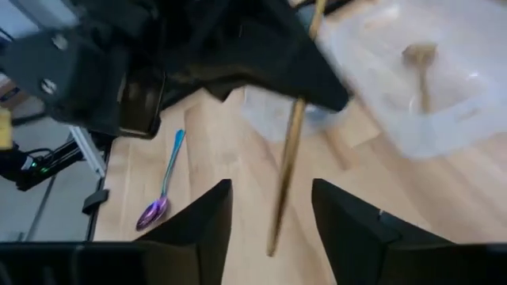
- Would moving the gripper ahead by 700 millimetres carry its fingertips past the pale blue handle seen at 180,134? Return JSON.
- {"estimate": true}
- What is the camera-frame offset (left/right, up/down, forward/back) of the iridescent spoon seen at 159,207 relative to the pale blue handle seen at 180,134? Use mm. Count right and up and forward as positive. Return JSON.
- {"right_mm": -2, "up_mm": -114, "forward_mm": -107}
